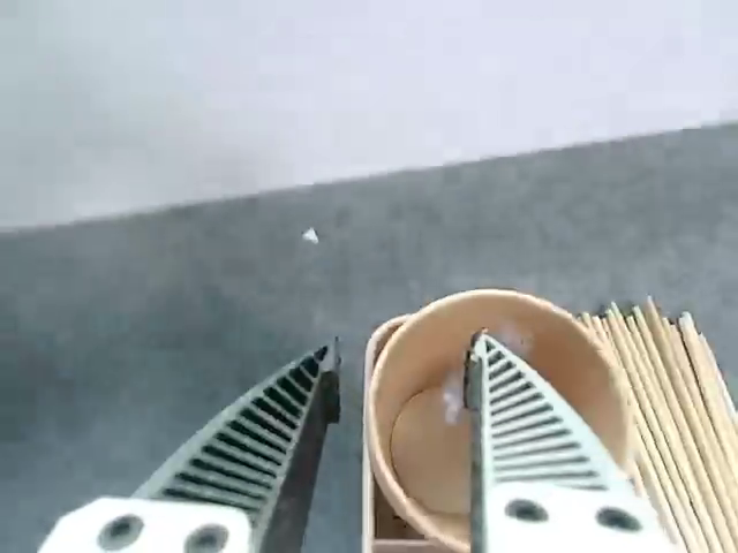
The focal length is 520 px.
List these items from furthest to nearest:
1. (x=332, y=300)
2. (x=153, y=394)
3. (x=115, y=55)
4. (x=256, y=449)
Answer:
(x=332, y=300) > (x=153, y=394) > (x=115, y=55) > (x=256, y=449)

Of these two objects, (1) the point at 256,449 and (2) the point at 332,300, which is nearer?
(1) the point at 256,449

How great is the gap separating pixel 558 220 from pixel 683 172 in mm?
122

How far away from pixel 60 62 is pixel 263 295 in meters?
0.184

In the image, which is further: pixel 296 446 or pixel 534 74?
pixel 534 74

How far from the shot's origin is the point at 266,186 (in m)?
0.410

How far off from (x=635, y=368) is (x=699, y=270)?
104 mm

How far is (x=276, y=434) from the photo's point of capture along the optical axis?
103 millimetres

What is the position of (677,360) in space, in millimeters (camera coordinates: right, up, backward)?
(205, -56, -346)

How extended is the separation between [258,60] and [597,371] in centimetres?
26.6

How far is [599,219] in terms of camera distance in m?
0.407

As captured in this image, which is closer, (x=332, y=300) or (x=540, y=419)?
(x=540, y=419)

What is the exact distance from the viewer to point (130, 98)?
32.6 cm

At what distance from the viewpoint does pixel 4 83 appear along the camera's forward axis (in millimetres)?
301

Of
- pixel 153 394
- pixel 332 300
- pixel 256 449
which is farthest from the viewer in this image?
pixel 332 300

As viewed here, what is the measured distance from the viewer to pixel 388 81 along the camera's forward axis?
0.352 meters

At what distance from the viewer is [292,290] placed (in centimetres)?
37.1

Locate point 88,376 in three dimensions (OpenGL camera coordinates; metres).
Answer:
(-0.181, -0.066, -0.340)

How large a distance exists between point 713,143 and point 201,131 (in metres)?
0.420

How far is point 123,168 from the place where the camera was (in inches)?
14.60

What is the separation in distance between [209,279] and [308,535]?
18.2 cm

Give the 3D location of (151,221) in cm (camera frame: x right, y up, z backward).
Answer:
(-16.5, 4.1, -39.9)

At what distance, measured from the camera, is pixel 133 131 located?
0.347m
